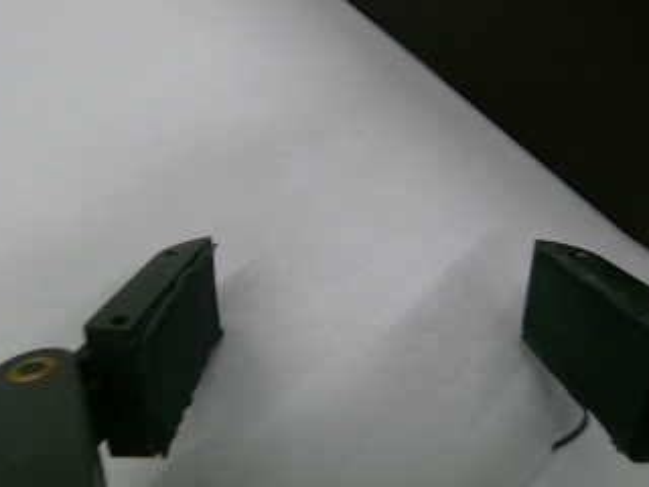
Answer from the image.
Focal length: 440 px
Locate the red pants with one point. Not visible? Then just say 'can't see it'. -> can't see it
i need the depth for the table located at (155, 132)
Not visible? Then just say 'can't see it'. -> About 13.2 centimetres
